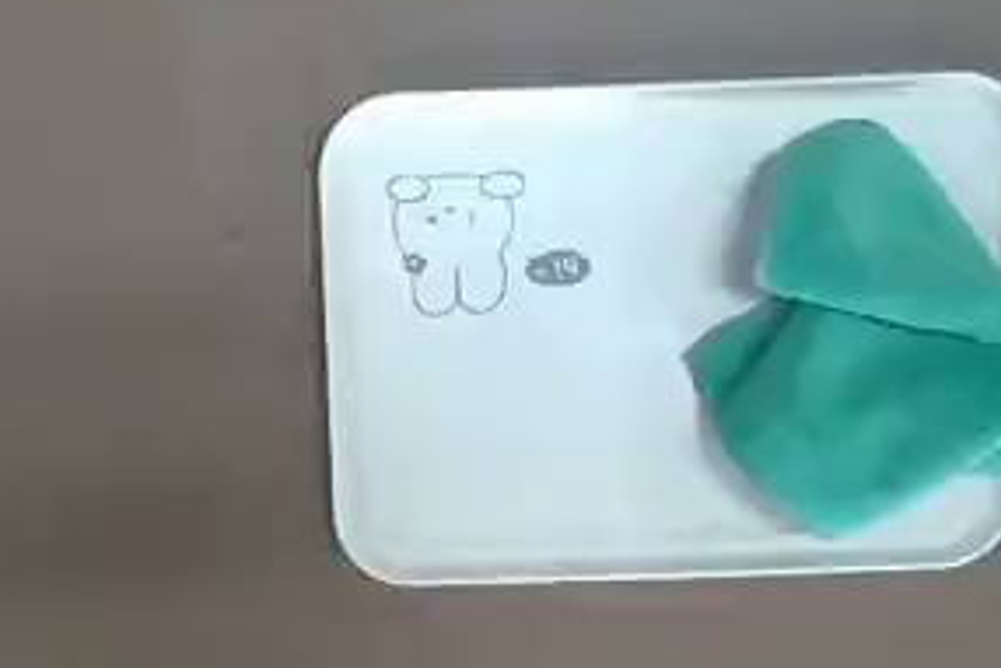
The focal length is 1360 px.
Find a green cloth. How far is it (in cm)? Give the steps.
Pixel: (901, 368)
Endpoints: (738, 467), (983, 242)
Apparent size = √((983 − 738)² + (467 − 242)²) = 333 px
Actual size ≈ 13.6 cm
Distance from the camera = focal length × actual size ÷ apparent size = 1360 × 13.6 ÷ 333 = 55.5 cm
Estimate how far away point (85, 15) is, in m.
0.58
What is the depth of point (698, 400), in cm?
60.5
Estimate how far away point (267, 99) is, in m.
0.59
